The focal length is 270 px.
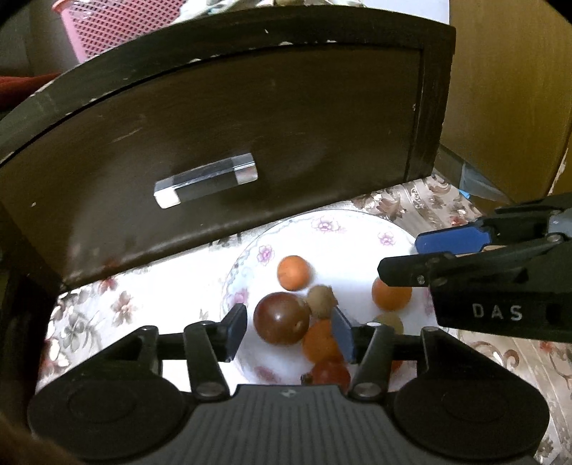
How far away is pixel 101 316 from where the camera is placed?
8.92 inches

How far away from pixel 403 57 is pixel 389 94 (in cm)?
4.2

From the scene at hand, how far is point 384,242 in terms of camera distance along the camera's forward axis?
0.23 metres

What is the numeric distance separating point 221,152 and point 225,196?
4.7 cm

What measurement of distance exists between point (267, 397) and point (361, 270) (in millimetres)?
189

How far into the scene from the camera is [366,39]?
0.537 feet

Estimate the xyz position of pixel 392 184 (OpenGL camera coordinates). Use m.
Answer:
(0.126, 0.076, -0.297)

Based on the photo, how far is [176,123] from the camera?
179 millimetres

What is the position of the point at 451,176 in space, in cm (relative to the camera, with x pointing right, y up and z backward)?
(54.4, 23.4, -73.9)

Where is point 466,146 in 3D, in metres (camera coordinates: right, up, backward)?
(0.541, 0.304, -0.629)

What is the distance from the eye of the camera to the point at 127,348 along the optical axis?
0.07 meters

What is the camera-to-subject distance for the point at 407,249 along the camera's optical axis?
0.22m

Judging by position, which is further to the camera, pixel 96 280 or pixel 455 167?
pixel 455 167

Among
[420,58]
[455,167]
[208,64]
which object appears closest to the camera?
[208,64]

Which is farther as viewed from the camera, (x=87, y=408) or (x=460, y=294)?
(x=460, y=294)

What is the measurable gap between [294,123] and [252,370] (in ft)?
0.65

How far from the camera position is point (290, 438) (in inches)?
1.74

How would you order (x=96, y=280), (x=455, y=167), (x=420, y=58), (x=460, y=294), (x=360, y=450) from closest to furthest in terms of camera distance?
(x=360, y=450), (x=460, y=294), (x=420, y=58), (x=96, y=280), (x=455, y=167)

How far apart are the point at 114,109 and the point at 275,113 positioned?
13.1cm

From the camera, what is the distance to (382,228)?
0.760 feet

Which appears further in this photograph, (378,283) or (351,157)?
(351,157)

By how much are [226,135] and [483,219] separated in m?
0.20

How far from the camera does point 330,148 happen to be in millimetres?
240
